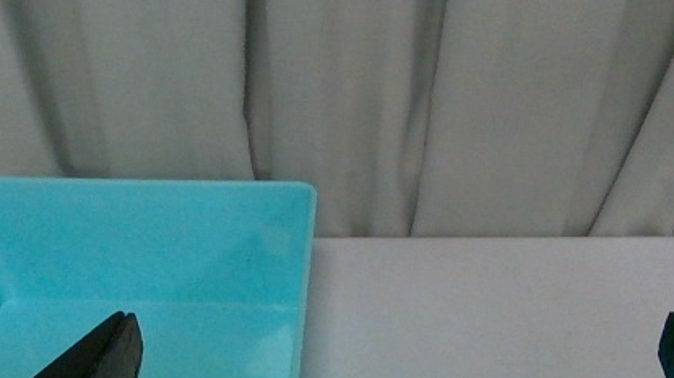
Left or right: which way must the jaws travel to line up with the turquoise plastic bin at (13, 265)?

left

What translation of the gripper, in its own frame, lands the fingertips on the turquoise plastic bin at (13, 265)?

23.6 centimetres left; 21.3 centimetres down; 29.1 centimetres forward

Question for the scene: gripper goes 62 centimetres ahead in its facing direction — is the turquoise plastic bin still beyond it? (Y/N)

N

